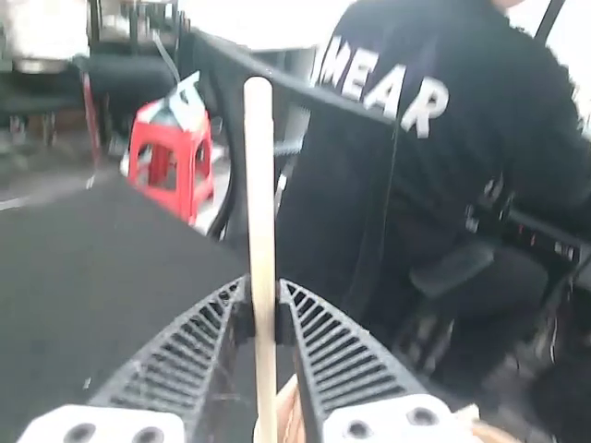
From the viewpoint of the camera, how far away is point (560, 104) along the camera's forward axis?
0.532m

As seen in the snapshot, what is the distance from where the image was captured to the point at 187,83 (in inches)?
67.79

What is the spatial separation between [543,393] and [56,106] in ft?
6.769

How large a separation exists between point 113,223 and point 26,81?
4.694 feet

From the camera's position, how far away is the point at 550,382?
1332 mm

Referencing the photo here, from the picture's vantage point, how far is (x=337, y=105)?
60.7cm

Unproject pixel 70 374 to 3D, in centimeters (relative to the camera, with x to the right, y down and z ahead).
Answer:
(-22.2, 14.2, 38.9)

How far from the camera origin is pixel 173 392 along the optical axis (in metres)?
0.084

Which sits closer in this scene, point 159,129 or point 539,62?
point 539,62

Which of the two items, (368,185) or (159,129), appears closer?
(368,185)

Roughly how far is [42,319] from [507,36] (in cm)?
63.5

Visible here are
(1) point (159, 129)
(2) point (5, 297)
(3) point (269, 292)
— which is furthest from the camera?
(1) point (159, 129)

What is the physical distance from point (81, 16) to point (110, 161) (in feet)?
1.992

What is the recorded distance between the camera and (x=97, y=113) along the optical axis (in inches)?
71.34

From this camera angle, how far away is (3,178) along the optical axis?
1.686 m

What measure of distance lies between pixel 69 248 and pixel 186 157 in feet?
3.789

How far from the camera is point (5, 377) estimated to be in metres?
0.373

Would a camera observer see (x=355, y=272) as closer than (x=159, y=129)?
Yes

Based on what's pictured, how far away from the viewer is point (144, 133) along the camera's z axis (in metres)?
1.639

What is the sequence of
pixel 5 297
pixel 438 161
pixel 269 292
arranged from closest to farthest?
1. pixel 269 292
2. pixel 5 297
3. pixel 438 161

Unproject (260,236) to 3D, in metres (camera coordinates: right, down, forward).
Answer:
(-0.014, 0.005, 0.126)

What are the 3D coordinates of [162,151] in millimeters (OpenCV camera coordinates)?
(-637, -306, 1819)

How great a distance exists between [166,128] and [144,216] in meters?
1.108
